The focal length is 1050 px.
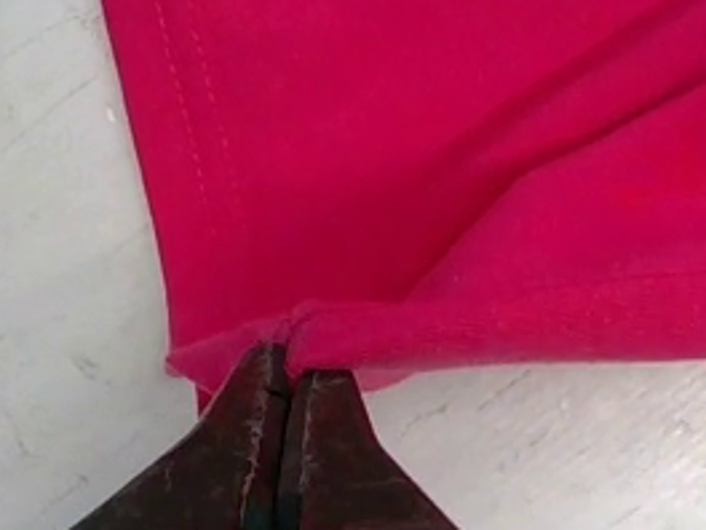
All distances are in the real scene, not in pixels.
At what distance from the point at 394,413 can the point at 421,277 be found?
0.03m

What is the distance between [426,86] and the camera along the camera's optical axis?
22.2cm

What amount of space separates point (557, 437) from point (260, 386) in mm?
119

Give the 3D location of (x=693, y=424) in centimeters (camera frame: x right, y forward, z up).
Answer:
(7.5, 23.0, -3.5)

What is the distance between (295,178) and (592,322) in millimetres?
69

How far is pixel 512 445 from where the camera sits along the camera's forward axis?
0.23 m

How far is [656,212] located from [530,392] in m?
0.05

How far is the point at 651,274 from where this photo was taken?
0.709ft

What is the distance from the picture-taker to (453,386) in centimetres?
23.2

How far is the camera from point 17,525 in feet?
0.78

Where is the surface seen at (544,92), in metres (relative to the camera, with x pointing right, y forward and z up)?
(0.040, 0.221, 0.036)

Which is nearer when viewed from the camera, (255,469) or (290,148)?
(255,469)

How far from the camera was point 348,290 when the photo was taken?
0.23 m

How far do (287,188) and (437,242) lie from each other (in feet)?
0.11

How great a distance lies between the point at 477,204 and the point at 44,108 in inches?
3.80

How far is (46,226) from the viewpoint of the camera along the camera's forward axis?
231 millimetres

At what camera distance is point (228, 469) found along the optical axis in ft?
0.33

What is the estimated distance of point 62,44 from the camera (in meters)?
0.23

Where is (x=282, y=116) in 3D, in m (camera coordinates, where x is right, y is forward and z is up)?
(-0.015, 0.223, 0.032)
